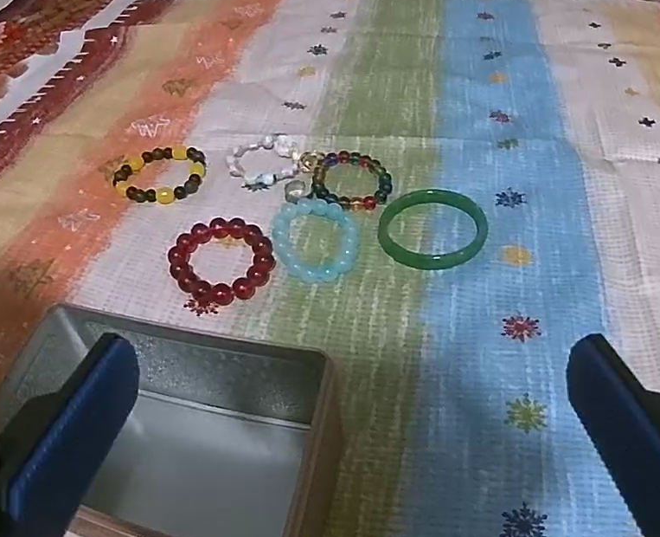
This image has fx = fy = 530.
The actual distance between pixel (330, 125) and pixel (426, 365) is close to 0.250 m.
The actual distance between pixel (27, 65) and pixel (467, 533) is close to 0.745 m.
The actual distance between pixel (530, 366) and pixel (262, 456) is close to 0.148 m.
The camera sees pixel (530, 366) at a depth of 0.272 m.
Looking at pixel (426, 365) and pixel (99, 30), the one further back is pixel (99, 30).
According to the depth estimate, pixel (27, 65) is 0.618 m from the camera.
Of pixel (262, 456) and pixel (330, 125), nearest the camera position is pixel (262, 456).
